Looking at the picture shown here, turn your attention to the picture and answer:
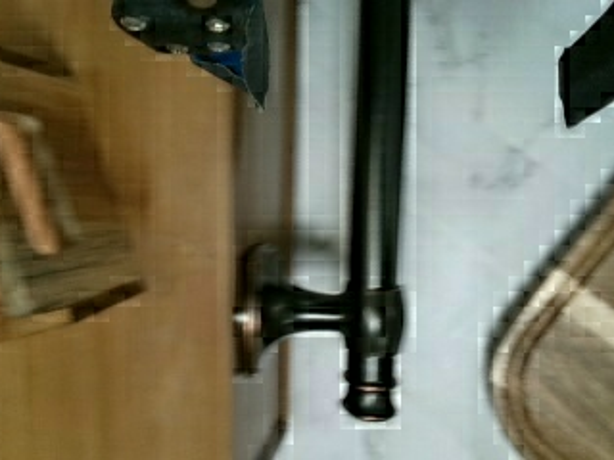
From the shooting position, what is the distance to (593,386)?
0.29 metres

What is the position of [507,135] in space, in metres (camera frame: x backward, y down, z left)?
(-0.300, -0.048, -0.101)

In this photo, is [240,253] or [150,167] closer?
[150,167]

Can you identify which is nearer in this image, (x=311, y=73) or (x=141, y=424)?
(x=141, y=424)

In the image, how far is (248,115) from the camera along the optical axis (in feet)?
0.70

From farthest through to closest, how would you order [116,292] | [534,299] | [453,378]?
[453,378] → [534,299] → [116,292]

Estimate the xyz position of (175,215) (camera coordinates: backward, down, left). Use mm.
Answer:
(-198, -5, 44)

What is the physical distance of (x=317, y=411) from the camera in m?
0.33

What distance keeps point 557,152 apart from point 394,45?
0.12m

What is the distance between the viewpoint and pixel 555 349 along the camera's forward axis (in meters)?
0.29

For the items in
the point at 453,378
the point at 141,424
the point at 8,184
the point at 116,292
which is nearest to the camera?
the point at 8,184

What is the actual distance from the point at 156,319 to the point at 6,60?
9.4 centimetres

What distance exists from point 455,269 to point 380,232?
0.09m

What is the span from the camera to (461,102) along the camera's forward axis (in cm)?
30.3

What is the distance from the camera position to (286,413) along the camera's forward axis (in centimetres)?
32.9

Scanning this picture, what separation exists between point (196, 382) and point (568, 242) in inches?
7.68

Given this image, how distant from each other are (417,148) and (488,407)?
14.2cm

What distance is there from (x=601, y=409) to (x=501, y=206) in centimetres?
11.0

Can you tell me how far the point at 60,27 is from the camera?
19.3 centimetres

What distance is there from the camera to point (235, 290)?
208 mm

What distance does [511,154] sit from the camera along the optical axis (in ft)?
0.99

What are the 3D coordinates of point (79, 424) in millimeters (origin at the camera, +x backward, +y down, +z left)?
(-214, 71, 82)
